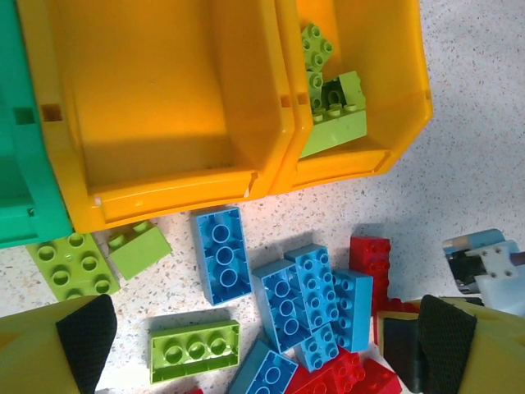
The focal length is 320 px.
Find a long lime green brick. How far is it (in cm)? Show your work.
Location: (190, 350)
Endpoints: (150, 358), (239, 341)
Span in pixels = sqrt((239 - 150)^2 + (358 - 341)^2) = 91 px
Physical span: about 6.3 cm
Distance from the camera = focal length * physical span / span in pixels = 320 * 6.3 / 91 = 22.2 cm
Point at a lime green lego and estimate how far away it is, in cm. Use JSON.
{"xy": [74, 267], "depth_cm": 18.4}
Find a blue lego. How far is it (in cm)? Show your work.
Location: (217, 230)
Endpoints: (214, 211), (229, 299)
Span in pixels = sqrt((229 - 214)^2 + (299 - 211)^2) = 89 px
Physical span: about 6.3 cm
Distance from the camera = focal length * physical span / span in pixels = 320 * 6.3 / 89 = 22.7 cm
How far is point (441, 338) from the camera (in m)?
0.082
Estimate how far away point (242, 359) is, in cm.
25.4
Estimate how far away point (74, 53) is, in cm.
19.5
